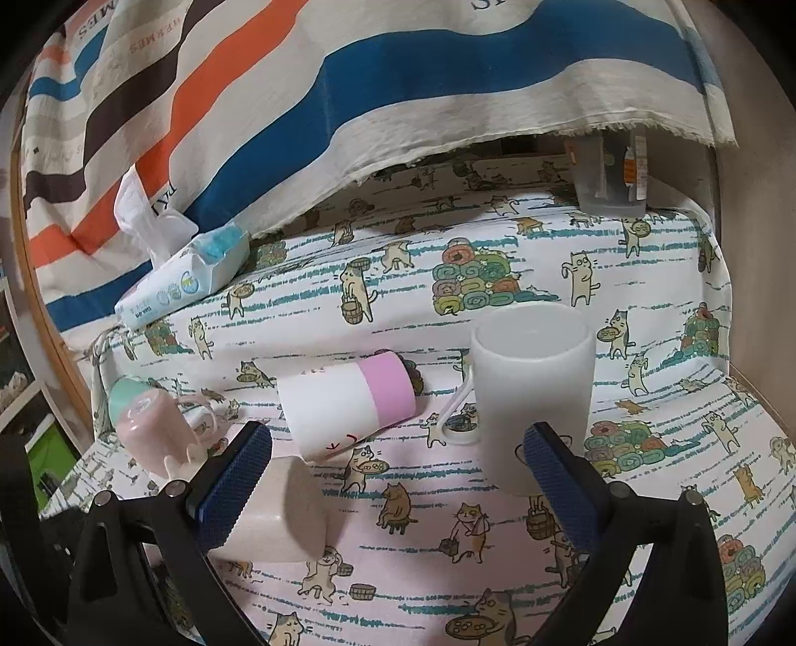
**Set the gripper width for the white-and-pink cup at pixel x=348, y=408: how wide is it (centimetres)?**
Around 6.7 cm.

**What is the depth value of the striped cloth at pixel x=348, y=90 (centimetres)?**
Around 17.2 cm.

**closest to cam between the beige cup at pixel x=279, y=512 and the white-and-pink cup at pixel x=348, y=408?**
The beige cup.

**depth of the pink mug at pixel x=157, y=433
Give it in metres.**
Around 0.218 m.

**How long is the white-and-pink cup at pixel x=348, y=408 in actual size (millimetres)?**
Around 106 mm.

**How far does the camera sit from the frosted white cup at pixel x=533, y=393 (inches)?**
Around 5.6 in.

